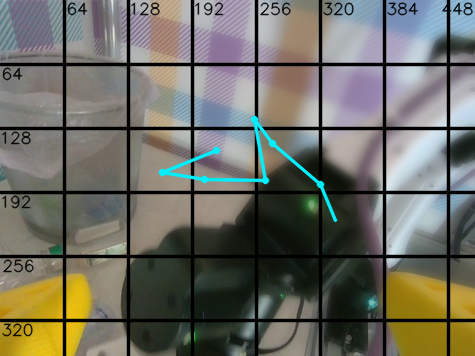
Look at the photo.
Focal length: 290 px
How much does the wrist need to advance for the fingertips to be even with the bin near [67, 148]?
about 30.4 cm
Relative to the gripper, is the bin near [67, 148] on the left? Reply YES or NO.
YES
